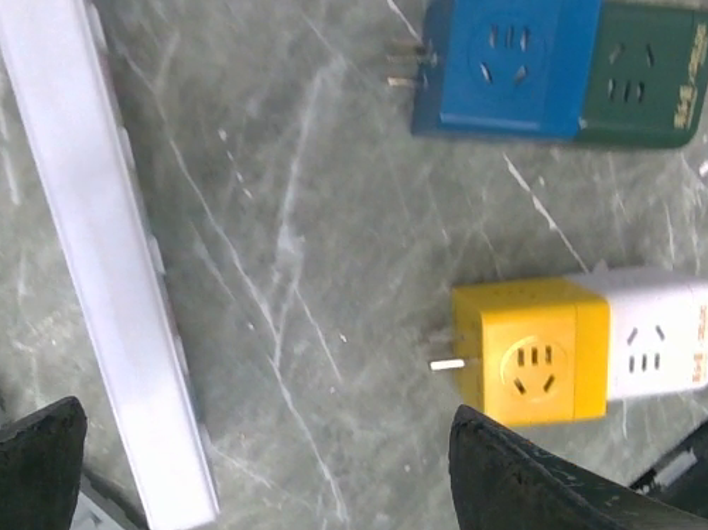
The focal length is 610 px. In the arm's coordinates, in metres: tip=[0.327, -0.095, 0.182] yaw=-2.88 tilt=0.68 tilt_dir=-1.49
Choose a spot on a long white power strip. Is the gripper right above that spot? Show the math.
Long white power strip: pixel (50, 28)
Where the gripper would land: (235, 303)
Offset right in the picture ≈ -0.065 m
Offset up in the picture ≈ 0.106 m
Picture right, in the arm's axes = (cos(yaw), sin(yaw)) = (cos(-2.88), sin(-2.88)) = (-0.966, -0.259)
Picture up, in the arm's axes = (-sin(yaw), cos(yaw)) = (0.259, -0.966)
Move = offset right × picture right + offset up × picture up = -0.065 × (-0.966, -0.259) + 0.106 × (0.259, -0.966) = (0.090, -0.086) m
New position = tip + move = (0.327, -0.095) + (0.090, -0.086) = (0.417, -0.181) m
Length of the move = √(0.090² + (-0.086)²) = 0.124 m
Lined up (within 0.02 m)? 0.124 ≥ 0.02, so no
